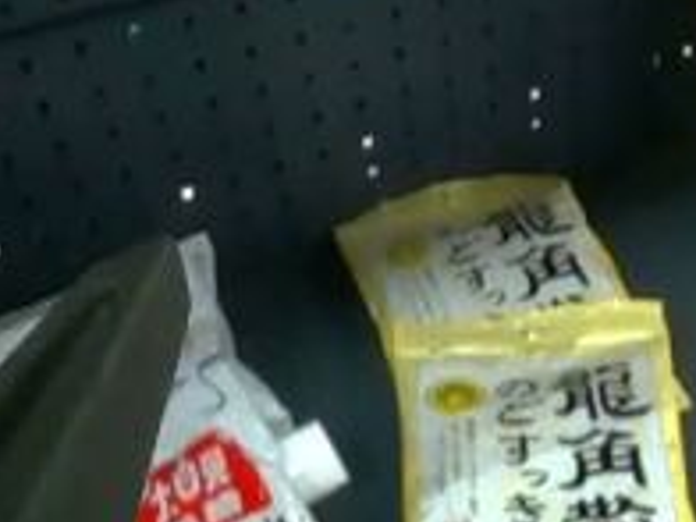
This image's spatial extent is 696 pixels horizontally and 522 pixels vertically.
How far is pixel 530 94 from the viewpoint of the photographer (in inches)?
25.26

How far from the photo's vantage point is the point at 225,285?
25.42 inches

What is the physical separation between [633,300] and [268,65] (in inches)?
8.64

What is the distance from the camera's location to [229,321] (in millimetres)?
627

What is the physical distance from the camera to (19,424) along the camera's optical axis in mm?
104

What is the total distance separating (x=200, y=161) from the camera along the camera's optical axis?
0.612 metres

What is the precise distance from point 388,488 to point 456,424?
0.042 meters

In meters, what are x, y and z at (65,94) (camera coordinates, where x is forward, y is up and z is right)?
(0.571, 0.075, -0.126)

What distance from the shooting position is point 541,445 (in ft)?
1.675

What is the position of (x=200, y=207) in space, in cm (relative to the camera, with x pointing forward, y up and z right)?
(63.0, 2.6, -7.3)

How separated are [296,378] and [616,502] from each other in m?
0.180

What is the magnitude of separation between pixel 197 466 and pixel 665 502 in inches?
7.82

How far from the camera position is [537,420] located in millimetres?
521

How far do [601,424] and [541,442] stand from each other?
30mm

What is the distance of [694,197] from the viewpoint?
64.8 centimetres

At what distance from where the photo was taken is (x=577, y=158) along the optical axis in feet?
2.207

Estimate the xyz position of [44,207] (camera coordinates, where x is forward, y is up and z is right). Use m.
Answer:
(0.602, 0.024, -0.143)
